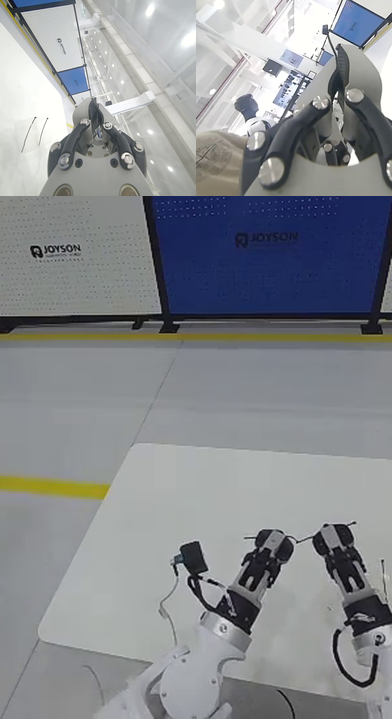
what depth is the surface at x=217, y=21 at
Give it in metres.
Approximately 3.98 m.
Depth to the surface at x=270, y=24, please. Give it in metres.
Roughly 5.95 m.
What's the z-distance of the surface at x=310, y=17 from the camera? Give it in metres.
It's about 5.84 m away.
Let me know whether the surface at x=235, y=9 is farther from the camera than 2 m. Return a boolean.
True
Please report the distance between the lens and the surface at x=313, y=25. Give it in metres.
Maybe 5.79 m.
